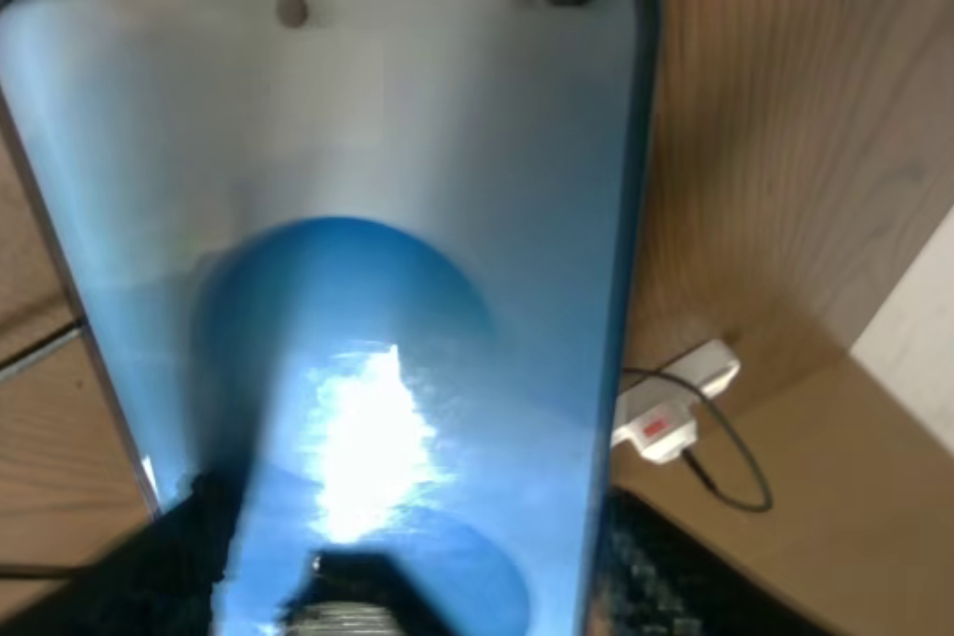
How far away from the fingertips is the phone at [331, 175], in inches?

2.2 in.

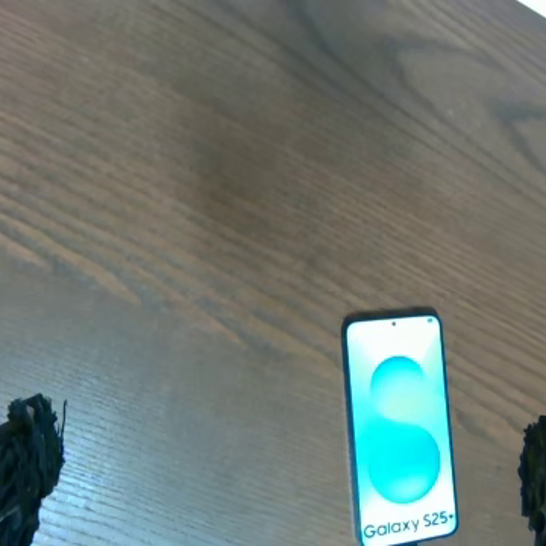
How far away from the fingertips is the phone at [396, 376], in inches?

10.6 in.

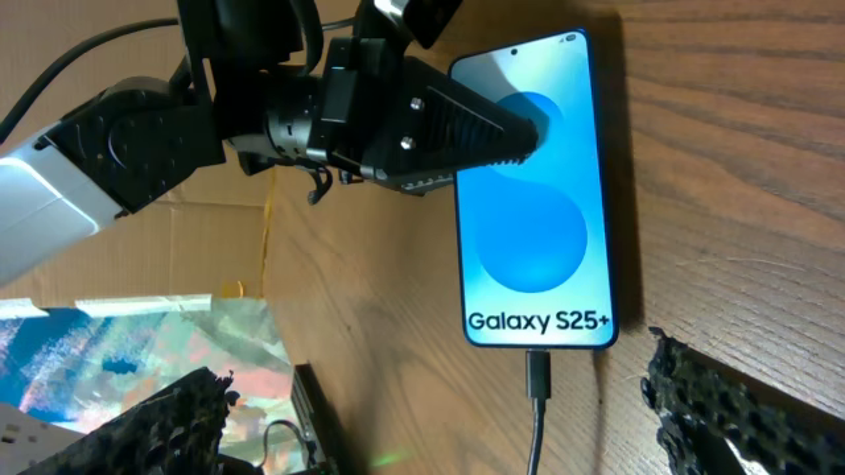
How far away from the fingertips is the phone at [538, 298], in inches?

5.0 in.

